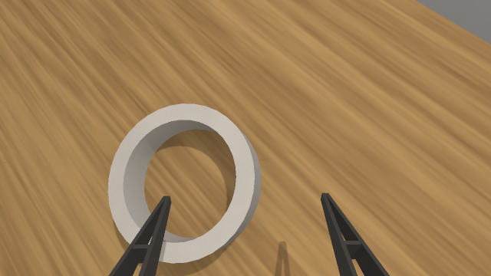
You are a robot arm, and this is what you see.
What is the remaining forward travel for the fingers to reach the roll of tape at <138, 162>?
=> approximately 6.1 cm
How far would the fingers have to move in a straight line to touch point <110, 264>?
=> approximately 13.1 cm
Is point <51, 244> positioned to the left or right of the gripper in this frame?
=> left
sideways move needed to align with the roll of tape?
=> 7.4 cm left
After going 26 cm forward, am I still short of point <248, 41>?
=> no
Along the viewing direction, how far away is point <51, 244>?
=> approximately 20.8 cm
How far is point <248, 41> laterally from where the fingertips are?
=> 0.3 cm right
